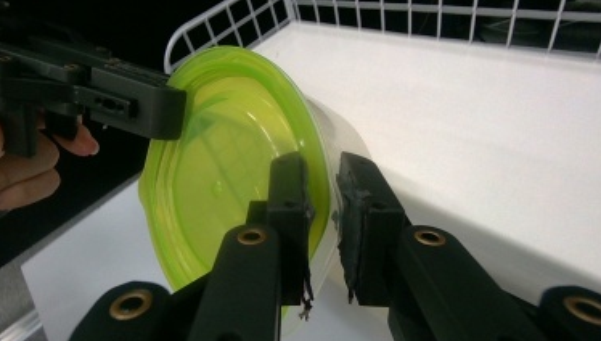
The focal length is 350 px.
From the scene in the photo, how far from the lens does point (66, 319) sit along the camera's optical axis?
1.348 ft

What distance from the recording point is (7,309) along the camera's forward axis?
1.26 metres

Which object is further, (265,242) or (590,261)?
(590,261)

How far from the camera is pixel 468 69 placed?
0.25 m

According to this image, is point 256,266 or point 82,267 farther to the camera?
point 82,267

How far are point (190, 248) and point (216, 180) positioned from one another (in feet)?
0.12

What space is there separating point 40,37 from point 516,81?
275 millimetres

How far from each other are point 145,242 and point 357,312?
0.30 m

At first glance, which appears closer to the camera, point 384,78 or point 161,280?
point 384,78

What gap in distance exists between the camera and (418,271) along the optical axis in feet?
0.20

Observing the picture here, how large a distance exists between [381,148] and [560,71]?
4.98 inches

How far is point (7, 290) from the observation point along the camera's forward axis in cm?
132.0

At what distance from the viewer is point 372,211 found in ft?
0.24

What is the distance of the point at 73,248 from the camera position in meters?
0.49

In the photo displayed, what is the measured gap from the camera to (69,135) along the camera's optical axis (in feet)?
0.61

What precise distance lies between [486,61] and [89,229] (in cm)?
54.7

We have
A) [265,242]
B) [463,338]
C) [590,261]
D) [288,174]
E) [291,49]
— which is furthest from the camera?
[291,49]

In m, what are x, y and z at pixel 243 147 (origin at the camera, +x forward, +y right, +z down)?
(0.146, -0.024, -0.010)

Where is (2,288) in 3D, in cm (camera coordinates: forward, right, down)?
(133.0, -118.3, 46.9)

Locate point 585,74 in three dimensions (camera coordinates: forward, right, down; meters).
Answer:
(0.218, 0.173, -0.058)

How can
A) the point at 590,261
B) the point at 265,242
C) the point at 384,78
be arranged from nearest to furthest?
the point at 265,242
the point at 590,261
the point at 384,78

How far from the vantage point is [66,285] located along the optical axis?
448 millimetres

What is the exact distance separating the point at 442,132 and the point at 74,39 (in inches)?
8.35
